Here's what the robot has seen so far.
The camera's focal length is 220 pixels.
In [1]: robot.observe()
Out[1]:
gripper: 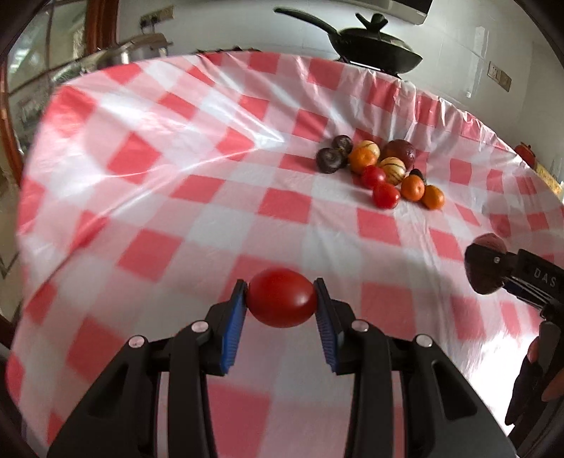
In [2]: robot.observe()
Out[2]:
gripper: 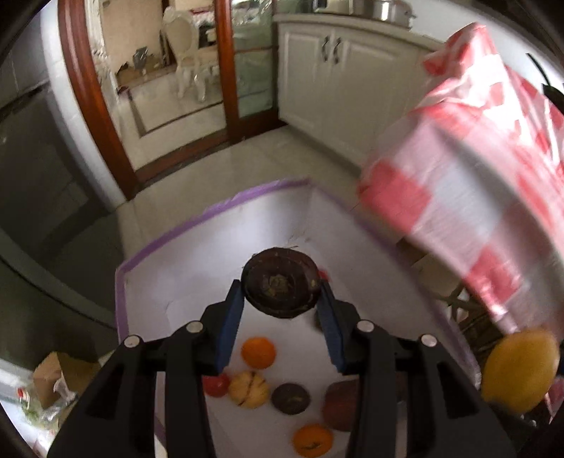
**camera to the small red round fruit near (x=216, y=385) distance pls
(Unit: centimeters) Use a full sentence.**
The depth at the small red round fruit near (x=216, y=385) is 18.6 cm.

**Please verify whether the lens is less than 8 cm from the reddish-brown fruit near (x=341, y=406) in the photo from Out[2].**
no

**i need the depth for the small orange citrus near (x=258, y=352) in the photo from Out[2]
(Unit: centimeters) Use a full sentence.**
Relative to the camera, the small orange citrus near (x=258, y=352) in the photo from Out[2] sits at a depth of 21.1 cm.

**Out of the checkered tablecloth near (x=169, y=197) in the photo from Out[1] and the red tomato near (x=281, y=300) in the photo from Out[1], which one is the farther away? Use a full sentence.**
Of the checkered tablecloth near (x=169, y=197) in the photo from Out[1] and the red tomato near (x=281, y=300) in the photo from Out[1], the one with the larger depth is the checkered tablecloth.

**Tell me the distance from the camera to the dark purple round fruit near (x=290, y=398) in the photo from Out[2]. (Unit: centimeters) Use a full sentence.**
From the lens, the dark purple round fruit near (x=290, y=398) in the photo from Out[2] is about 18.2 cm away.

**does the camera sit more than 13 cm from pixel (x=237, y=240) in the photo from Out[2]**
yes

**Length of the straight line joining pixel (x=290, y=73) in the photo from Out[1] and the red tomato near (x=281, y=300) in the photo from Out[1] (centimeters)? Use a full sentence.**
The direct distance between pixel (x=290, y=73) in the photo from Out[1] and the red tomato near (x=281, y=300) in the photo from Out[1] works out to 38.0 cm.

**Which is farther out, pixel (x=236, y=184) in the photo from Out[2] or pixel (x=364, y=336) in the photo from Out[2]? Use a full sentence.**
Of the pair pixel (x=236, y=184) in the photo from Out[2] and pixel (x=364, y=336) in the photo from Out[2], the one farther out is pixel (x=236, y=184) in the photo from Out[2].

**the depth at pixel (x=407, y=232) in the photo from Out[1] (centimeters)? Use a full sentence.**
Measured from the camera, pixel (x=407, y=232) in the photo from Out[1] is 24.6 cm away.

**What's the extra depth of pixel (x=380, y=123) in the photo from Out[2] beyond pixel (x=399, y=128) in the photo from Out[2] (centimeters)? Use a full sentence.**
Pixel (x=380, y=123) in the photo from Out[2] is more remote from the camera than pixel (x=399, y=128) in the photo from Out[2] by 60.7 cm.

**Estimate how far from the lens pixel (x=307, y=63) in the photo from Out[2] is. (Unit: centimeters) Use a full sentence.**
Relative to the camera, pixel (x=307, y=63) in the photo from Out[2] sits at a depth of 85.6 cm.

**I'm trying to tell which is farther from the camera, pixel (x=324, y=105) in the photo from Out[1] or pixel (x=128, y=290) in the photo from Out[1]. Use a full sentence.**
Of pixel (x=324, y=105) in the photo from Out[1] and pixel (x=128, y=290) in the photo from Out[1], the one farther from the camera is pixel (x=324, y=105) in the photo from Out[1].

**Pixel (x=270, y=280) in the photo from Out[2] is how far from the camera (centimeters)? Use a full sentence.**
Relative to the camera, pixel (x=270, y=280) in the photo from Out[2] sits at a depth of 11.0 cm.

